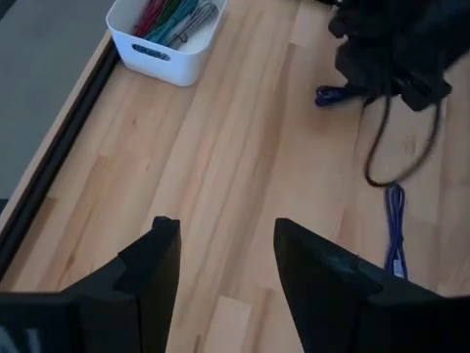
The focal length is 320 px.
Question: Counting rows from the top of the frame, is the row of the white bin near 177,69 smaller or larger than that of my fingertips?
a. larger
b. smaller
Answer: b. smaller

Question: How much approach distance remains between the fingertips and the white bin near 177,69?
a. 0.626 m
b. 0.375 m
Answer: b. 0.375 m

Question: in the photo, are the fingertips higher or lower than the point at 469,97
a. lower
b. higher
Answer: a. lower

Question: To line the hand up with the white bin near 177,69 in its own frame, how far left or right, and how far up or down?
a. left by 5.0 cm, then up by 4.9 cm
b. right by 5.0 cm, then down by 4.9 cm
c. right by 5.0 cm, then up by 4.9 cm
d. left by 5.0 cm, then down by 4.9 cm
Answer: a. left by 5.0 cm, then up by 4.9 cm

